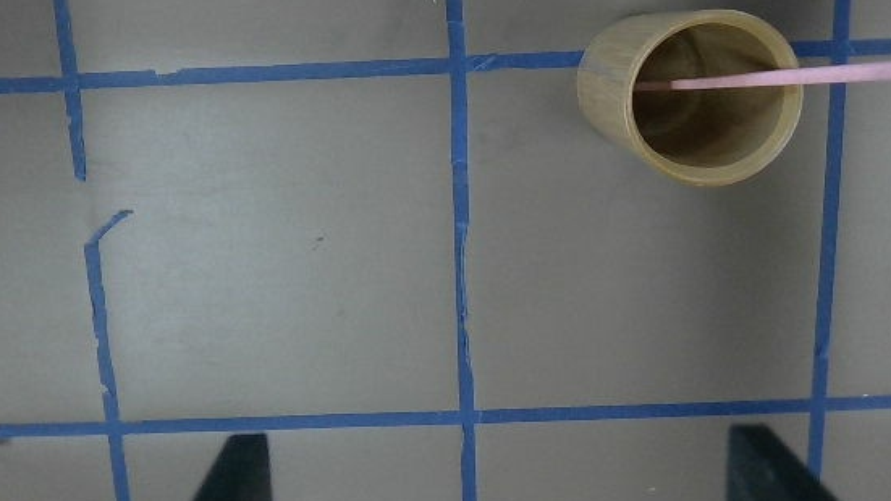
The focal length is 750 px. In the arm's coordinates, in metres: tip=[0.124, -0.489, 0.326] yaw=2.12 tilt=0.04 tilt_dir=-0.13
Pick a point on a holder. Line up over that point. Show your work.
Holder: pixel (610, 91)
Where the gripper would land: (470, 201)
Offset right in the picture ≈ 0.070 m
Offset up in the picture ≈ 0.072 m
Picture right, in the arm's axes = (cos(yaw), sin(yaw)) = (cos(2.12), sin(2.12)) = (-0.522, 0.853)
Picture up, in the arm's axes = (-sin(yaw), cos(yaw)) = (-0.853, -0.522)
Move = offset right × picture right + offset up × picture up = 0.070 × (-0.522, 0.853) + 0.072 × (-0.853, -0.522) = (-0.098, 0.022) m
Goal = tip + move = (0.124, -0.489) + (-0.098, 0.022) = (0.026, -0.467) m
Length of the move = √((-0.098)² + 0.022²) = 0.100 m
Lined up to begin with (within 0.02 m)? 0.100 ≥ 0.02, so no
